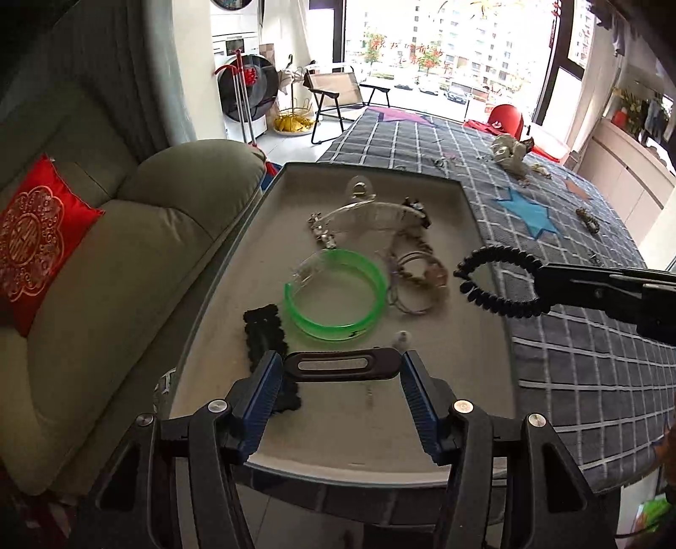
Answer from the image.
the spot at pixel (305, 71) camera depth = 126.6 cm
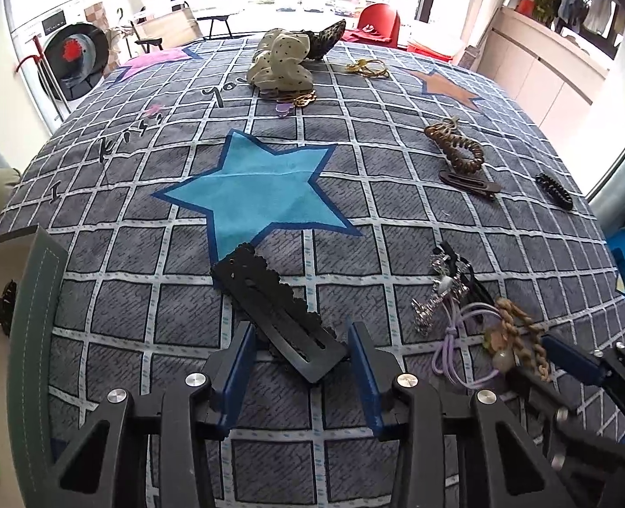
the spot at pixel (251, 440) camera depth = 9.9 cm
